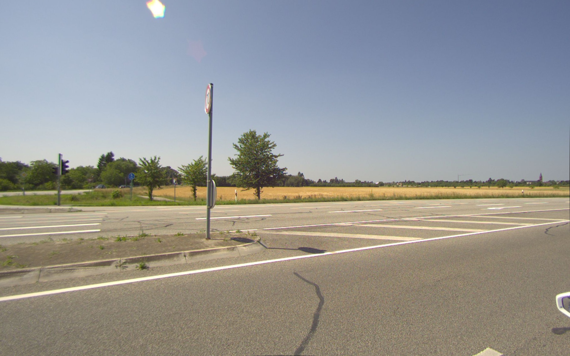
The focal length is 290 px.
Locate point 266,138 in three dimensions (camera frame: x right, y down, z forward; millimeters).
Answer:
(-2327, -4432, 32116)

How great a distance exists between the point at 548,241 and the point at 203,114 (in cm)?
885

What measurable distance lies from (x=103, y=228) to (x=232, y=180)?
2546 centimetres

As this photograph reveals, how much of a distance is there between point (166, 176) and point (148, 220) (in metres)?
30.9

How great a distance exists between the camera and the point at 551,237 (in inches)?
305

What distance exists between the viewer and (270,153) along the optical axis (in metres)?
31.9

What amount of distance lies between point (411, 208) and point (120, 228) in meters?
12.4

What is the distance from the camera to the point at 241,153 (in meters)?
34.1

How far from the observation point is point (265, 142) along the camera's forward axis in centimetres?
3191

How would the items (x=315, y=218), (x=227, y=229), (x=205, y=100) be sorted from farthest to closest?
(x=315, y=218) → (x=227, y=229) → (x=205, y=100)

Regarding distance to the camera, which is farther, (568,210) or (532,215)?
(568,210)

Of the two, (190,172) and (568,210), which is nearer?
(568,210)

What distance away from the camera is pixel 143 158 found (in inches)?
1455

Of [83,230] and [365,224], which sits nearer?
[83,230]

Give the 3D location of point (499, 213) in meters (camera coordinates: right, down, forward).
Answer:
(9.52, 1.42, 13.14)

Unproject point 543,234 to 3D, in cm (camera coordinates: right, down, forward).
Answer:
(715, 146, 815)

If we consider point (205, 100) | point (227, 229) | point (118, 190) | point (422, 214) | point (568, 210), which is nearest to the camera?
point (205, 100)

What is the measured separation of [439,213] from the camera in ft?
41.3

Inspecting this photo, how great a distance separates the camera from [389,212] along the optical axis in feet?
41.2

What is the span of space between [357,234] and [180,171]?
2868 centimetres

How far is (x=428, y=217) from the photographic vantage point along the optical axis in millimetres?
11256

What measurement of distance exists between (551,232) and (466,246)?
4313 millimetres

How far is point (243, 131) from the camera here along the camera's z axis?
106 ft
